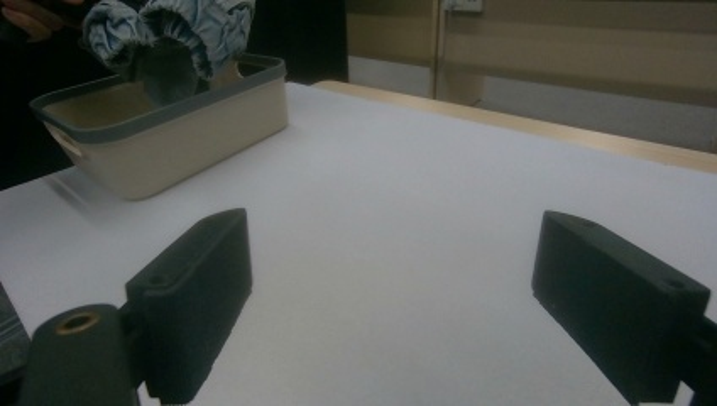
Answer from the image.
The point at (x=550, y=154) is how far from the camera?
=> ~440 mm
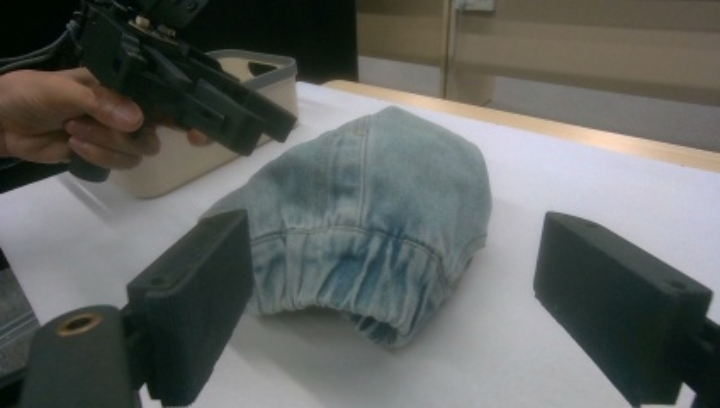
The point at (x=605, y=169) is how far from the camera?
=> ~406 mm
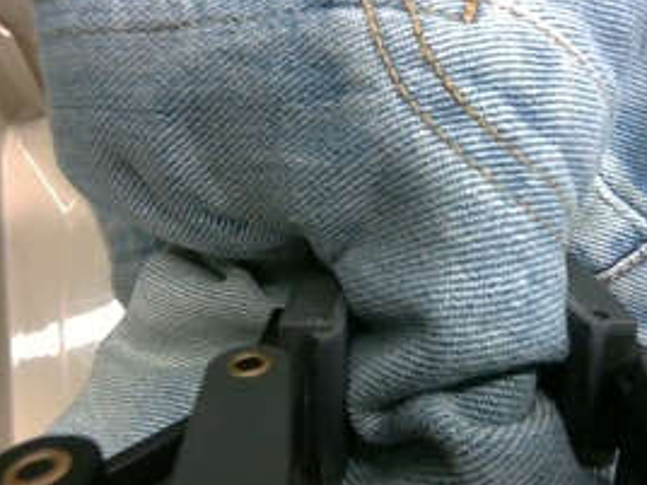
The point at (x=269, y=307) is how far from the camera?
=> ~89 mm
